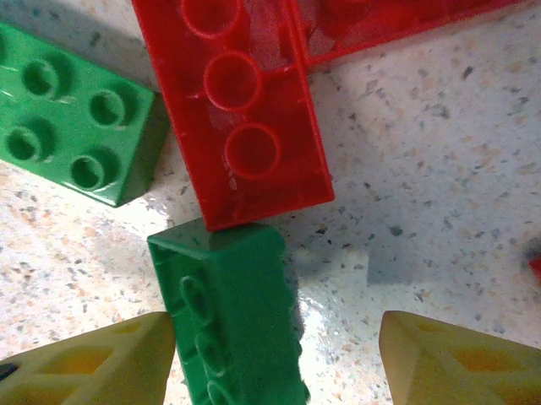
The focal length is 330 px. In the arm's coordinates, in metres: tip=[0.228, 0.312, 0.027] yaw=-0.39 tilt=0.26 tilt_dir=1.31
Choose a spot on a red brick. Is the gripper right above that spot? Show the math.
Red brick: at (245, 126)
Spot straight below the gripper: (276, 328)
Error right in the picture: about -0.007 m
Error up in the picture: about 0.056 m
Picture right, in the arm's axes = (cos(yaw), sin(yaw)) = (cos(-0.39), sin(-0.39)) = (0.925, -0.380)
Picture up, in the arm's axes = (-sin(yaw), cos(yaw)) = (0.380, 0.925)
Move = error right * picture right + error up * picture up = -0.007 * (0.925, -0.380) + 0.056 * (0.380, 0.925) = (0.015, 0.054) m
Target = tip + move = (0.228, 0.312) + (0.015, 0.054) = (0.243, 0.366) m
Distance to move = sqrt(0.015^2 + 0.054^2) = 0.056 m
Lined up (within 0.02 m)? 0.056 >= 0.02, so no
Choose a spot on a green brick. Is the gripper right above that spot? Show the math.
Green brick: at (232, 329)
Spot straight below the gripper: (276, 328)
Error right in the picture: about -0.010 m
Error up in the picture: about 0.010 m
Picture right, in the arm's axes = (cos(yaw), sin(yaw)) = (cos(-0.39), sin(-0.39)) = (0.925, -0.380)
Picture up, in the arm's axes = (-sin(yaw), cos(yaw)) = (0.380, 0.925)
Move = error right * picture right + error up * picture up = -0.010 * (0.925, -0.380) + 0.010 * (0.380, 0.925) = (-0.005, 0.013) m
Target = tip + move = (0.228, 0.312) + (-0.005, 0.013) = (0.223, 0.325) m
Distance to move = sqrt((-0.005)^2 + 0.013^2) = 0.014 m
Lined up (within 0.02 m)? 0.014 < 0.02, so yes
